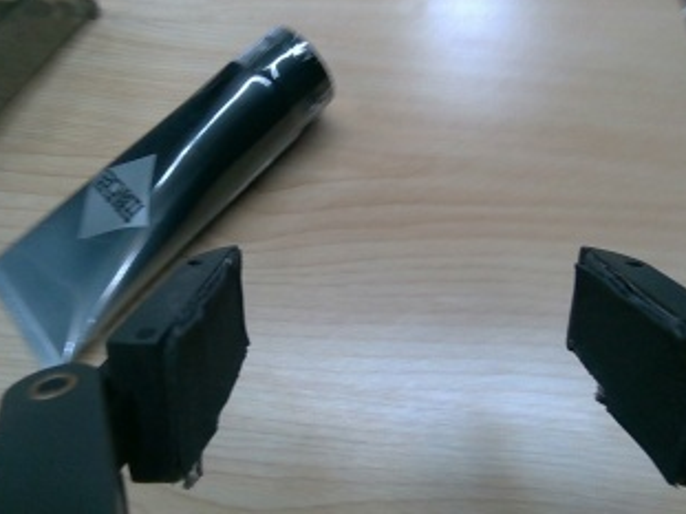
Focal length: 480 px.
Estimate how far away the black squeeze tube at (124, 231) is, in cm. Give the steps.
Actual size: about 14.1 cm
Edge pixels: (17, 321), (323, 66)
Size in the image = sqrt((323 - 17)^2 + (321 - 66)^2) = 398 px
Depth = focal length * actual size / size in the image = 480 * 14.1 / 398 = 17.0 cm
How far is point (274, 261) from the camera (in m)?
0.177
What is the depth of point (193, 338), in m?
0.071
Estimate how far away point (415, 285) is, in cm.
16.9
